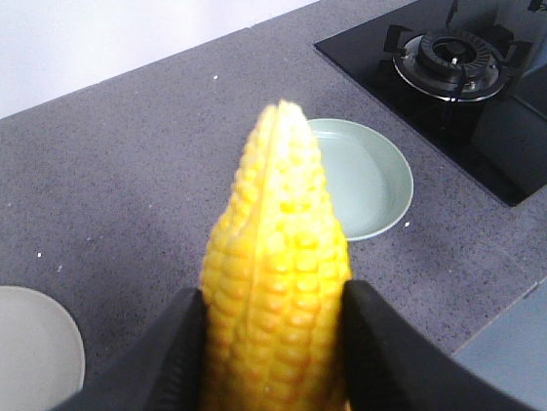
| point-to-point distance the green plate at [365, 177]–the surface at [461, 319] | 21 cm. |
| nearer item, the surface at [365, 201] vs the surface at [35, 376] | The surface at [35, 376]. |
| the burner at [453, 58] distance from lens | 74 cm. |
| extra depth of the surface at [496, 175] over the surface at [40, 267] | 11 cm. |
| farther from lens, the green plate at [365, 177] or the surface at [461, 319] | The green plate at [365, 177]. |
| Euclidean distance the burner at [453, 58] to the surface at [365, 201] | 31 cm. |
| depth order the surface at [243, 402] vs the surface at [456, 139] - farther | The surface at [456, 139]. |
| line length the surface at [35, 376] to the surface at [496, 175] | 59 cm. |
